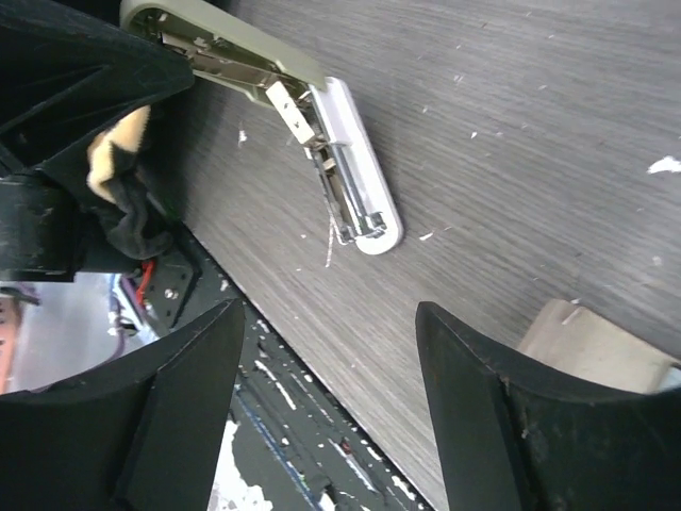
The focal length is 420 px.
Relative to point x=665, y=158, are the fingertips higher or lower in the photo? lower
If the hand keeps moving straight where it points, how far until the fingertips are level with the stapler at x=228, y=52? about 111 millimeters
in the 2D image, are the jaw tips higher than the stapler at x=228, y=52 no
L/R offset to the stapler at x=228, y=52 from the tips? 46 millimeters left
